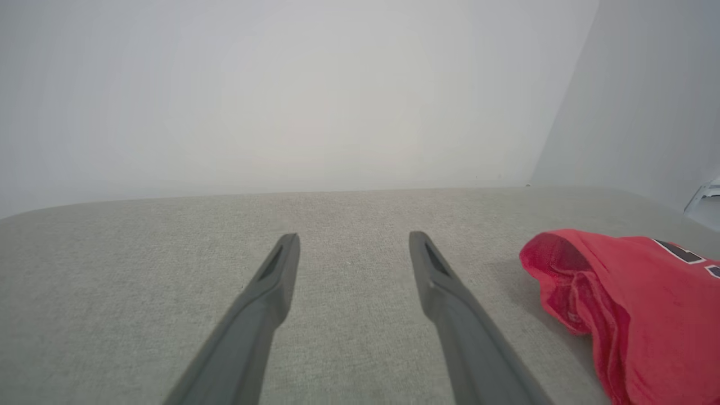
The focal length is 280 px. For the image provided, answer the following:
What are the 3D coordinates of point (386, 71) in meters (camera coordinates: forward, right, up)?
(0.496, 0.046, 0.218)

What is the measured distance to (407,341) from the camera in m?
0.193

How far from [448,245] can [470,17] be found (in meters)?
0.430

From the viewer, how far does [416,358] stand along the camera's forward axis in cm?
18.3

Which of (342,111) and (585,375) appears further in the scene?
(342,111)

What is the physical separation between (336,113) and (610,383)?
0.481 m

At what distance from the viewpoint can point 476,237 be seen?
1.008ft

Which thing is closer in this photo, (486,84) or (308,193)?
(308,193)

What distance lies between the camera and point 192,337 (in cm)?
18.7

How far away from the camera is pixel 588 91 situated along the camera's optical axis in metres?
0.613

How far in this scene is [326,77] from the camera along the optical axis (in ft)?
1.561

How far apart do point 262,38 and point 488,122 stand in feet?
1.552

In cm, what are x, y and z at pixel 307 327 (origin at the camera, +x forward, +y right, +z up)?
(19.7, -3.8, -9.6)

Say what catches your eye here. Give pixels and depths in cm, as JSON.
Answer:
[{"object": "garment", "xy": [636, 304], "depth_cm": 18.9}]

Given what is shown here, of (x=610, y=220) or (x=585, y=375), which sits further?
(x=610, y=220)

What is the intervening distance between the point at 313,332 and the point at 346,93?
1.349 feet

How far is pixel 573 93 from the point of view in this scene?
64.5cm

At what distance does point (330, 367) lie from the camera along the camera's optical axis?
0.174m
